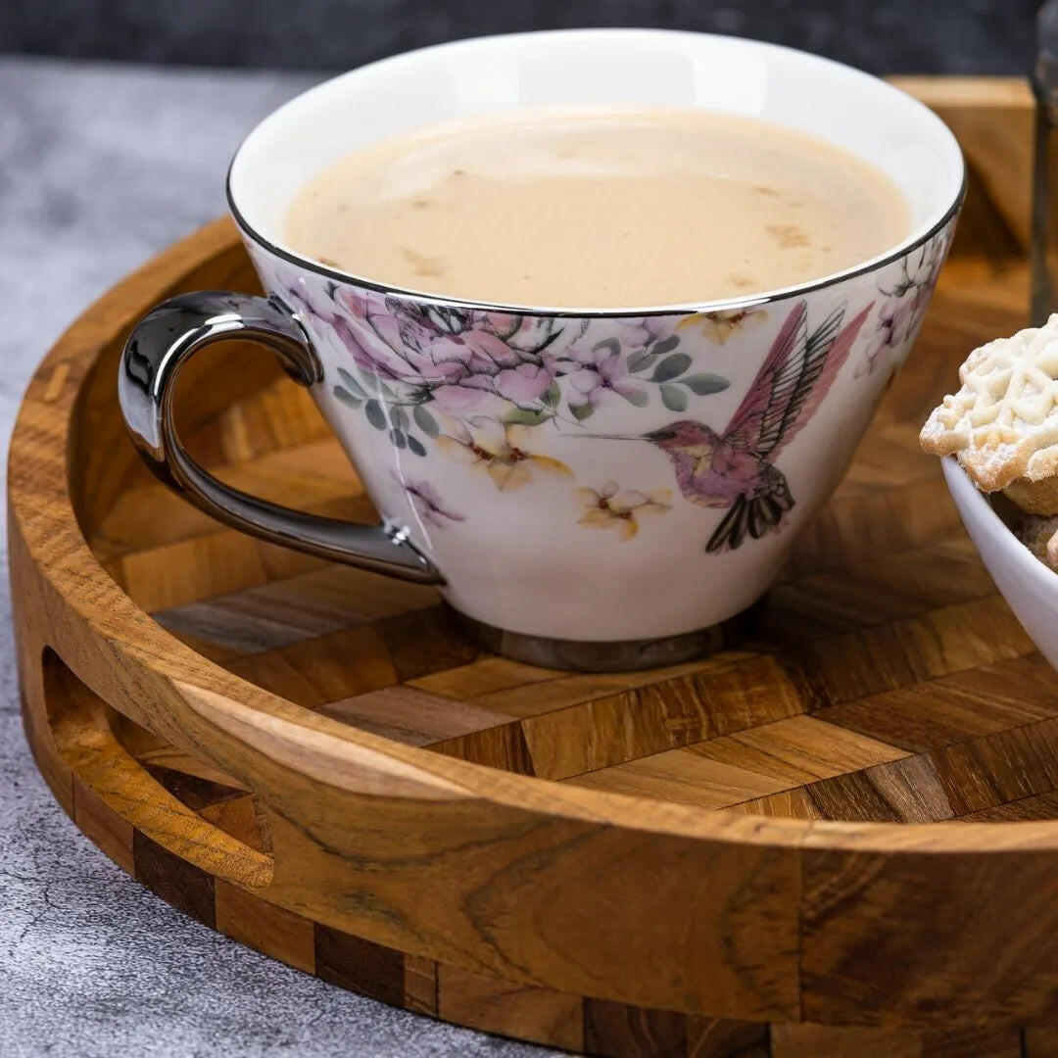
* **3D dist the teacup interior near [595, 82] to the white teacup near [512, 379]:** 4 inches
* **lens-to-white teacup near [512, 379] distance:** 16 inches
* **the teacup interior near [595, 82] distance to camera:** 19 inches
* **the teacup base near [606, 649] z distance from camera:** 17 inches
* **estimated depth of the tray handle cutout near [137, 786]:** 16 inches
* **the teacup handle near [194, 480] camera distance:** 17 inches
